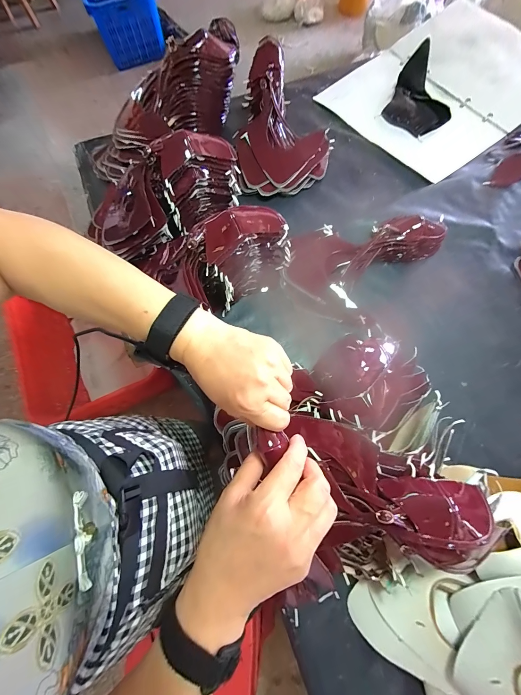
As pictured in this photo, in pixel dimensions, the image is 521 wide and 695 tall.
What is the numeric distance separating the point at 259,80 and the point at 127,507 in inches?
33.81

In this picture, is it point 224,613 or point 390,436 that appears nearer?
point 224,613

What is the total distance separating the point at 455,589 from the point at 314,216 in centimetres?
73.8

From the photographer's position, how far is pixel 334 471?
387 mm

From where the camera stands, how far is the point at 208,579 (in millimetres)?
209

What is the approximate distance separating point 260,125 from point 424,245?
480mm

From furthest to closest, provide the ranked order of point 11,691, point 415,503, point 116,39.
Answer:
point 116,39, point 415,503, point 11,691

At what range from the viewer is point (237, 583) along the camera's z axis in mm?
208

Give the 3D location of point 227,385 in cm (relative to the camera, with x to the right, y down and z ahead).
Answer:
(-2.9, 3.3, 23.8)

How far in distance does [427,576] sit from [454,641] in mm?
70

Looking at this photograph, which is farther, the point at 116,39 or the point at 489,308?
the point at 116,39

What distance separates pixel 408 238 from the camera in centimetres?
56.5

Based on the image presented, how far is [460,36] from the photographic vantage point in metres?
0.810

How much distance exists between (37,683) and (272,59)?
96.7 cm

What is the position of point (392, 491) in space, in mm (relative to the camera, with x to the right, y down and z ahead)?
(169, 184, 356)

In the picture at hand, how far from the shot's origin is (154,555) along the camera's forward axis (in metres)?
0.356

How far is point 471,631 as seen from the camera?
374 mm

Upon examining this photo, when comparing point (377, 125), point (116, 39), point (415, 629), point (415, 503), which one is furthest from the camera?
point (116, 39)

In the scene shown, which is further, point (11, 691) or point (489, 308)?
point (489, 308)

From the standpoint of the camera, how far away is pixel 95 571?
0.267 m

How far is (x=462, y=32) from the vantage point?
81.2 cm

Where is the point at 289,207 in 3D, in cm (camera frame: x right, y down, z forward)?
(7.2, -34.8, 69.0)

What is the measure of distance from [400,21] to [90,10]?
1.879 meters
